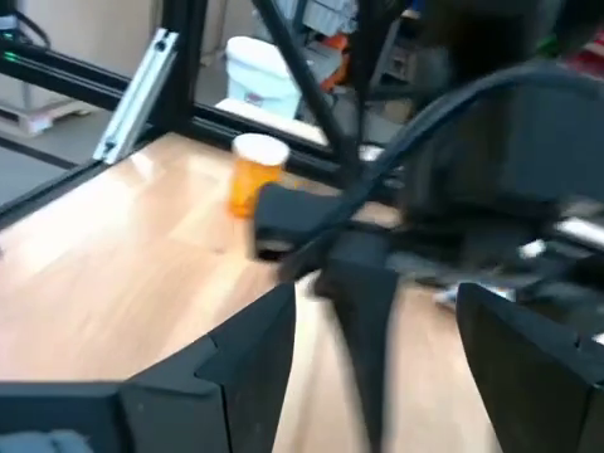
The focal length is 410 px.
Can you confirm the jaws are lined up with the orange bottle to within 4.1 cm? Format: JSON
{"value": false}
